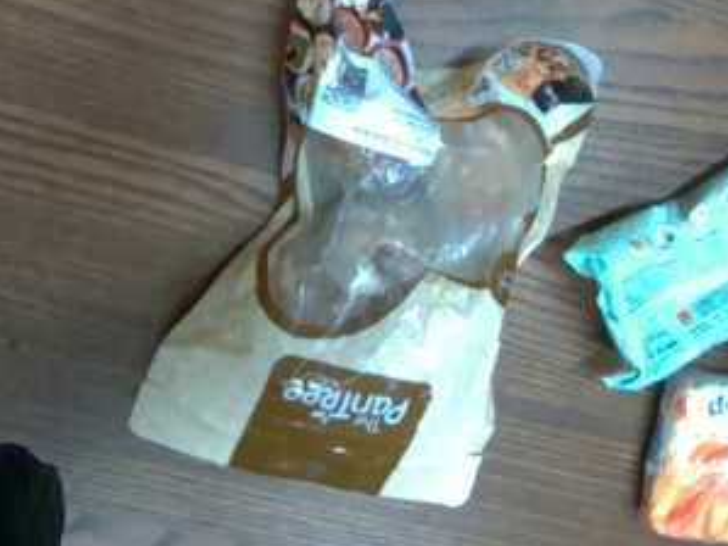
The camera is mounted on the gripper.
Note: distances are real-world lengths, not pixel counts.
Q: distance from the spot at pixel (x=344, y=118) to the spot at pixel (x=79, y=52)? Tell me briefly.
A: About 12.3 centimeters, straight-line.
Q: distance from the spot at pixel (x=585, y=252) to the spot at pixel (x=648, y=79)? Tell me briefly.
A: About 9.3 centimeters, straight-line.
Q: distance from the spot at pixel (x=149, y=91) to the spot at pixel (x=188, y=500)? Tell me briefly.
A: About 17.8 centimeters, straight-line.
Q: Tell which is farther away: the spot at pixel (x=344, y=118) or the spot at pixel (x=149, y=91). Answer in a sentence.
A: The farther one is the spot at pixel (x=149, y=91).
